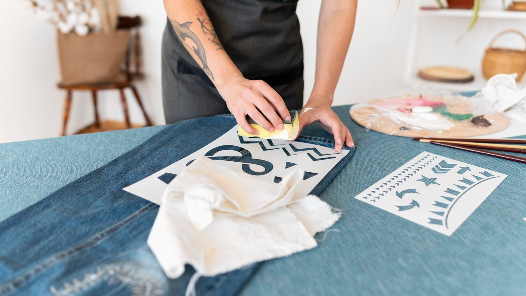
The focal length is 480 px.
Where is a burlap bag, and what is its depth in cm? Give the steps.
Location: (92, 57)
Edges: (60, 62), (126, 51)
Size in the image = √((126 − 60)² + (62 − 51)²) = 67 px
Real size ≈ 27.7 cm
Distance from the camera = focal length × real size ÷ size in the image = 480 × 27.7 ÷ 67 = 198.4 cm
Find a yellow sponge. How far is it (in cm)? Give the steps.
Location: (276, 133)
Edges: (238, 132), (298, 126)
Size in the image = √((298 − 238)² + (132 − 126)²) = 60 px
Real size ≈ 10.5 cm
Distance from the camera = focal length × real size ÷ size in the image = 480 × 10.5 ÷ 60 = 84.0 cm
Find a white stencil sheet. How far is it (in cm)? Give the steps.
Location: (252, 154)
Edges: (122, 188), (348, 152)
Size in the image = √((348 − 122)² + (188 − 152)²) = 229 px
Real size ≈ 38.9 cm
Distance from the camera = focal length × real size ÷ size in the image = 480 × 38.9 ÷ 229 = 81.5 cm
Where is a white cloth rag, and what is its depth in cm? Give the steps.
Location: (233, 219)
Edges: (152, 227), (339, 213)
Size in the image = √((339 − 152)² + (227 − 213)²) = 188 px
Real size ≈ 24.4 cm
Distance from the camera = focal length × real size ÷ size in the image = 480 × 24.4 ÷ 188 = 62.3 cm
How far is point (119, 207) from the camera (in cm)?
68.1
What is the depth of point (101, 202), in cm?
69.5
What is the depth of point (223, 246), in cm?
60.5
